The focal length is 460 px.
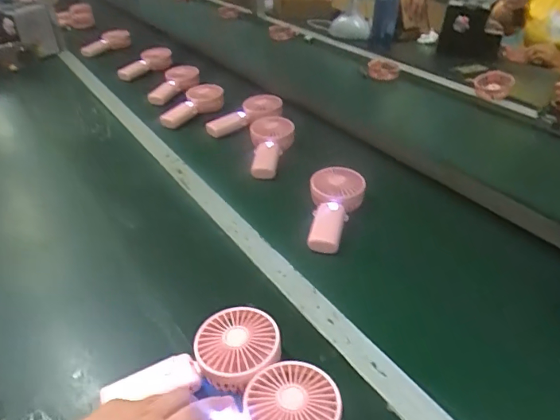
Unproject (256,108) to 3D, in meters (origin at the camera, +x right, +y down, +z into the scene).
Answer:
(-0.052, -0.224, 1.009)

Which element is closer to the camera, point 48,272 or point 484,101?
point 484,101

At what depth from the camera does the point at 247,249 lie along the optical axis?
65.4 centimetres

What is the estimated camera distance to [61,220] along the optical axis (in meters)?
1.281

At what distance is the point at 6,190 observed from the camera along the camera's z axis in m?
1.272

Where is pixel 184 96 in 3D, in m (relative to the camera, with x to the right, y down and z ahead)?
(-0.226, -0.269, 1.082)

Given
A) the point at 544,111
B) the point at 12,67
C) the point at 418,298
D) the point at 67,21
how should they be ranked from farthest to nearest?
the point at 67,21, the point at 12,67, the point at 544,111, the point at 418,298

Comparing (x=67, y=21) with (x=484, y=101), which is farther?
(x=67, y=21)

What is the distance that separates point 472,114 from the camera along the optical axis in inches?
46.03

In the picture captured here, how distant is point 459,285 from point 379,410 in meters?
0.228

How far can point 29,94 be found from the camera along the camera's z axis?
3.822 ft

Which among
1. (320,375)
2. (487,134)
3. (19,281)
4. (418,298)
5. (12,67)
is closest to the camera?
(320,375)

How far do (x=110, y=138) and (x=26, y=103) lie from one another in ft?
1.165

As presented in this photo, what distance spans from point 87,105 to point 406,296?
0.895 m

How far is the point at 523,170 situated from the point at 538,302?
1.974 ft

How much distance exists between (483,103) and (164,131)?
0.770 m

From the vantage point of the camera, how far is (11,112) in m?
1.181

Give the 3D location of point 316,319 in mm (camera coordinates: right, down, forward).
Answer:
(45, 132, 551)

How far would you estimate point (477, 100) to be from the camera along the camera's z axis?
1121 mm

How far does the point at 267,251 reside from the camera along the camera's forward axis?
0.645m

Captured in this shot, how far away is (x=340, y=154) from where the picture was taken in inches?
39.34

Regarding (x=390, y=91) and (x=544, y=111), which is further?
(x=390, y=91)

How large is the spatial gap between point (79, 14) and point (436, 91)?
1289 mm
